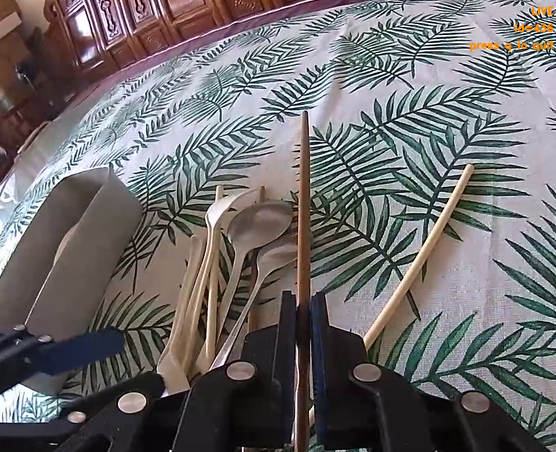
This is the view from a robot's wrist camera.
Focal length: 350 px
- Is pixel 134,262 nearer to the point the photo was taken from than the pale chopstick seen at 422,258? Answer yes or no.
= no
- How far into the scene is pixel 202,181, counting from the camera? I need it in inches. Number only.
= 12.1
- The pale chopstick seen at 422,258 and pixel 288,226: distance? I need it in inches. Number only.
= 3.5
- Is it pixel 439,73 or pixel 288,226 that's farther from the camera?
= pixel 439,73
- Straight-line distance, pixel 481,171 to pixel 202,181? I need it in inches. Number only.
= 9.0
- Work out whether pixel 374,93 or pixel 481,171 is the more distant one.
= pixel 374,93
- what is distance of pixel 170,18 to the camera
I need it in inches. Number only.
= 49.1
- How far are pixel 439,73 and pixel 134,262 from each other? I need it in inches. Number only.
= 12.8
